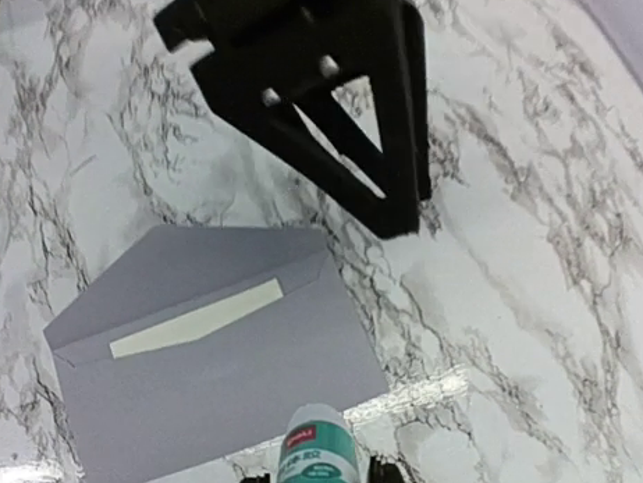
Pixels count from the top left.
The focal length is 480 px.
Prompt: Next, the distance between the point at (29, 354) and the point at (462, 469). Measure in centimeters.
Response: approx 32.4 centimeters

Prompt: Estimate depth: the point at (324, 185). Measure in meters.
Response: Depth: 0.168 meters.

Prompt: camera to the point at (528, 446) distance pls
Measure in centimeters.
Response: Its depth is about 30.4 centimeters.

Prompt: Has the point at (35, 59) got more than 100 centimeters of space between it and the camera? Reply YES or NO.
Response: NO

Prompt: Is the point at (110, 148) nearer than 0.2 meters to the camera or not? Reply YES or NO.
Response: NO

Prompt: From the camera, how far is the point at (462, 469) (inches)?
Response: About 11.7 inches from the camera.

